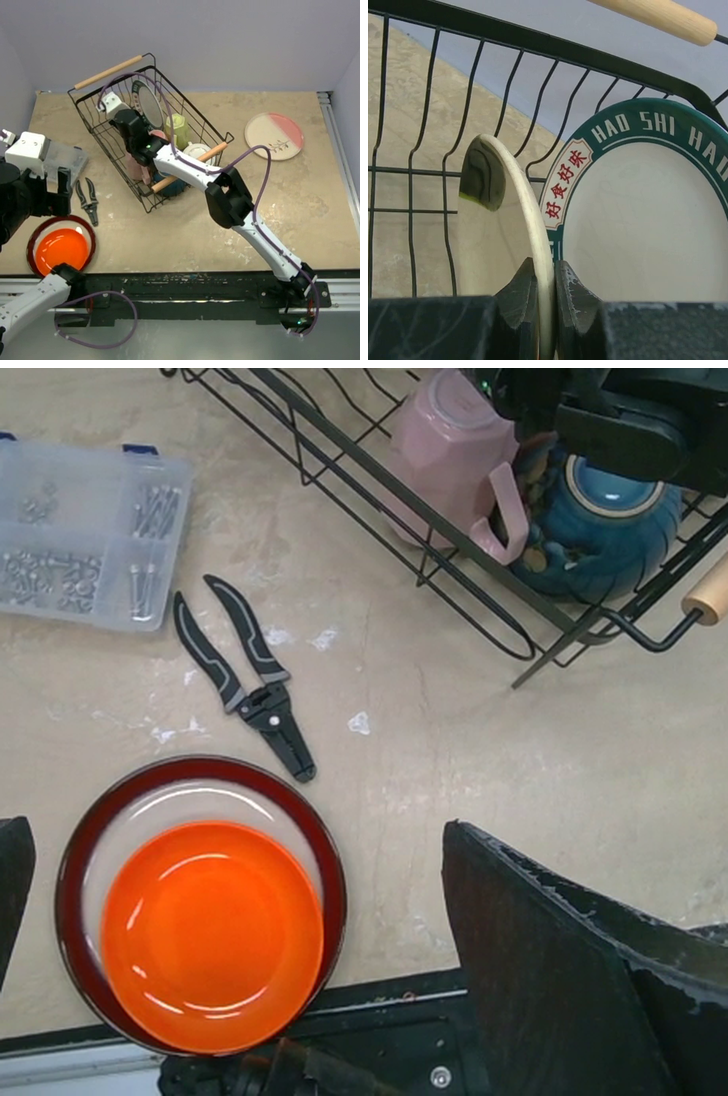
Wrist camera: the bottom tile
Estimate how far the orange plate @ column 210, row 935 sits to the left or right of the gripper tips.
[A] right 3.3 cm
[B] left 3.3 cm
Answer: [B]
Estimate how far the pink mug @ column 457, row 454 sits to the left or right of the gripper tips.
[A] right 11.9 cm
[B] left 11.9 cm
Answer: [A]
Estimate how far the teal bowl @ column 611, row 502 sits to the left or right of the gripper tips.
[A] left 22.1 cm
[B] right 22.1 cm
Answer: [B]
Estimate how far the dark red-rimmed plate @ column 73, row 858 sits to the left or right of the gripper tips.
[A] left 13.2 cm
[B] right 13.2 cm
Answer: [A]
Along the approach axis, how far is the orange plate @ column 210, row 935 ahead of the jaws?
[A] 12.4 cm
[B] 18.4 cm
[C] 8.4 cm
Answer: [A]
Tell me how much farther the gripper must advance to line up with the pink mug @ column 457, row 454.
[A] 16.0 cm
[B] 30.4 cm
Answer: [B]
